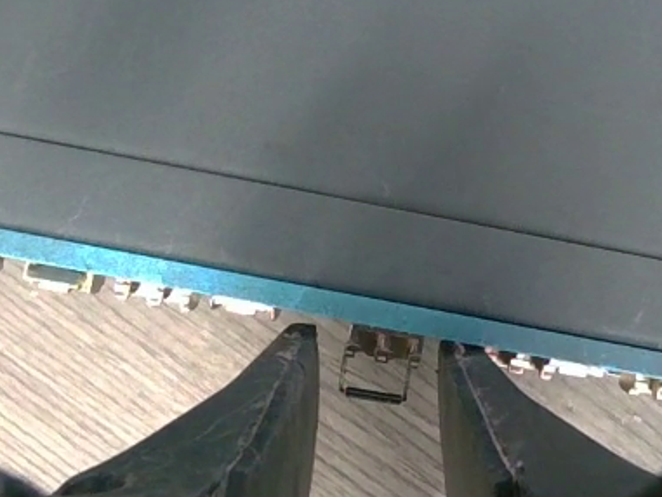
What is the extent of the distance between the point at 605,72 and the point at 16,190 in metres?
0.103

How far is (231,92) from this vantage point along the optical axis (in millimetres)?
130

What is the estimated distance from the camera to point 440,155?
129mm

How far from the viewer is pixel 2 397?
176 mm

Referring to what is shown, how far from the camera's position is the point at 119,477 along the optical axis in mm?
78

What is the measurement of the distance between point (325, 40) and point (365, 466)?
0.316 feet

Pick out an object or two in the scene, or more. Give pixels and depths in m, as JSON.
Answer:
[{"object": "small metal plug", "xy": [372, 374], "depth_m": 0.144}]

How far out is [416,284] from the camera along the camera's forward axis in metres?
0.129

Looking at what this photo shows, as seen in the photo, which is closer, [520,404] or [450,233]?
[520,404]

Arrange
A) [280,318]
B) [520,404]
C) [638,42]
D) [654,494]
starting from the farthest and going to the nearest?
[280,318], [638,42], [520,404], [654,494]

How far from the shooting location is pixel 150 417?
17.5 cm

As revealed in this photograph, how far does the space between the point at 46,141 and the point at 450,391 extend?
79 mm

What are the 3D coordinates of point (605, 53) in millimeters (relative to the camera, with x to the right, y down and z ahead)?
(48, -34, 127)

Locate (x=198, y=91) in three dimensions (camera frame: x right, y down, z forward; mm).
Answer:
(-22, -27, 130)

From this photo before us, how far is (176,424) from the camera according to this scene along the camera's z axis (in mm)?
96

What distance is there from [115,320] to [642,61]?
12.3 cm

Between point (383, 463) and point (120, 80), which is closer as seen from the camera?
point (120, 80)

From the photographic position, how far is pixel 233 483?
7.5 cm
